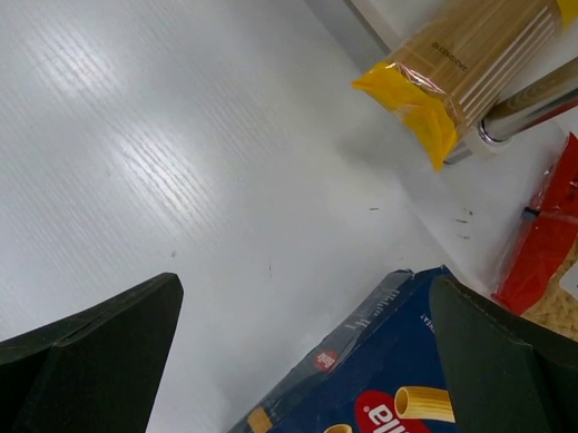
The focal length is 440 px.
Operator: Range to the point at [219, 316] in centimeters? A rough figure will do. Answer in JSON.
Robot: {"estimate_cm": 33}
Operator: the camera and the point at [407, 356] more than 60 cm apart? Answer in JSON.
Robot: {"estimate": false}
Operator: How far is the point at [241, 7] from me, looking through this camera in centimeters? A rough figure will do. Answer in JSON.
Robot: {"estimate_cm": 36}
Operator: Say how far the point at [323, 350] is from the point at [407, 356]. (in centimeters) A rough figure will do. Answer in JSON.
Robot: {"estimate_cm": 7}
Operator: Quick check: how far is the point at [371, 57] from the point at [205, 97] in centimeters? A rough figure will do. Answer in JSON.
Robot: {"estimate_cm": 14}
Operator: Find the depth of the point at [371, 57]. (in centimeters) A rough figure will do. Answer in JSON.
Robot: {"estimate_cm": 37}
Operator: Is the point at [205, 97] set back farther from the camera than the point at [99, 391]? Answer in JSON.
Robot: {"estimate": true}
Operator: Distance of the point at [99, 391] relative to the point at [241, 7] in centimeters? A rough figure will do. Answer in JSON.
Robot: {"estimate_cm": 33}
